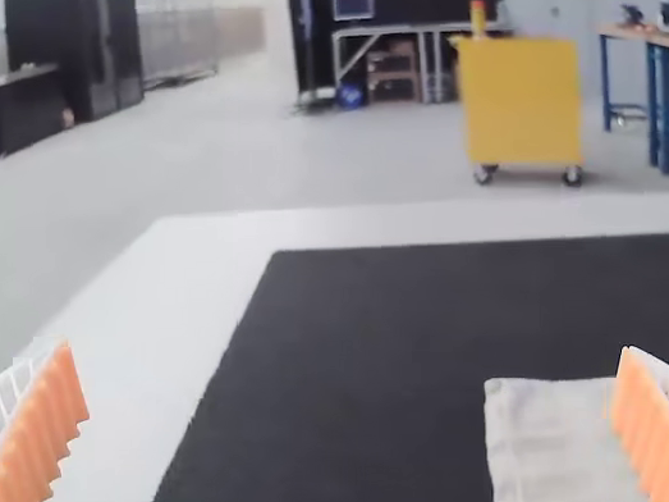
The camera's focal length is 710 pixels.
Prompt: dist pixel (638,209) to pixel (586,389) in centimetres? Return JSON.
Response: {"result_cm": 52}

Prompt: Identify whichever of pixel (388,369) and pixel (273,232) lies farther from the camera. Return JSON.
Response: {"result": "pixel (273,232)"}

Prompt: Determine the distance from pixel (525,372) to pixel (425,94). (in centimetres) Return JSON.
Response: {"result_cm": 595}

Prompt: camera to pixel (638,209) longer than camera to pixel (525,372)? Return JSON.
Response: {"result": true}

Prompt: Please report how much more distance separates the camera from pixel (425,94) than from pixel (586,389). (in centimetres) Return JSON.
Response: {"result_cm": 576}

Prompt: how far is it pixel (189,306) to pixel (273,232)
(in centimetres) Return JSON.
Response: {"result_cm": 25}

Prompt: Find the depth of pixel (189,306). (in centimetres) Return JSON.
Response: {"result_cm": 77}

